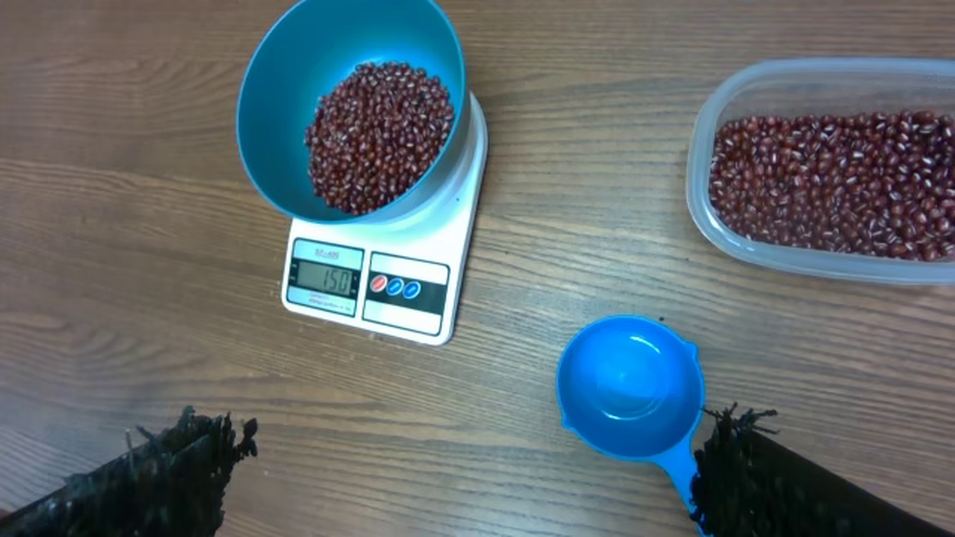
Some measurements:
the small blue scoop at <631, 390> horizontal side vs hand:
right
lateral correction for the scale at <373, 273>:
left
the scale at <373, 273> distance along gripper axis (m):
0.276
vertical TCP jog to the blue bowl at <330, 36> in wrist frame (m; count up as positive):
+0.078
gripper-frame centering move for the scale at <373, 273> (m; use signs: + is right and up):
-0.081, -0.094
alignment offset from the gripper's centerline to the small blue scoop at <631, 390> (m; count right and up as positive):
+0.103, -0.135
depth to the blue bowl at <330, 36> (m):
0.358
